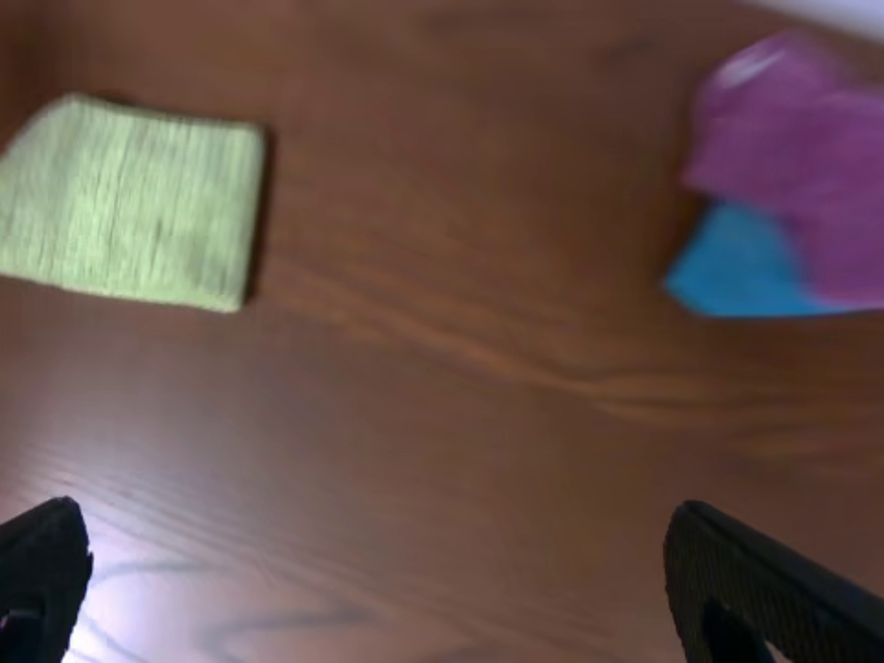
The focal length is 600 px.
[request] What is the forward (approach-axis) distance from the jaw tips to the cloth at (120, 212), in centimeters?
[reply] 34.3 cm
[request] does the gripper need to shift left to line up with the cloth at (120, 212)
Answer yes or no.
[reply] yes
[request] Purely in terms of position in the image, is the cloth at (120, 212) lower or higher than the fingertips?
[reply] higher
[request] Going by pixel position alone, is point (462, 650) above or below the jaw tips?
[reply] below
